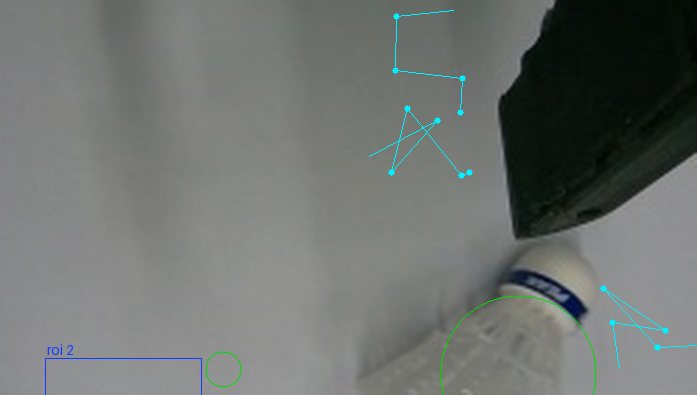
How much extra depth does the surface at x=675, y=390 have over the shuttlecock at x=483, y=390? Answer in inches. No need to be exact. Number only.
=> 3
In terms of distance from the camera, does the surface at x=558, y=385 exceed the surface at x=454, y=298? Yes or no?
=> No
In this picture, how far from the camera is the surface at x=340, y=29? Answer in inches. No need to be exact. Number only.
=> 7
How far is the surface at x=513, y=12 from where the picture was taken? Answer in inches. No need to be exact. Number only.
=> 8
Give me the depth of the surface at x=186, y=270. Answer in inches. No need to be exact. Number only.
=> 7
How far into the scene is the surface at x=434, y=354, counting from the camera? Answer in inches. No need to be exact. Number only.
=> 7
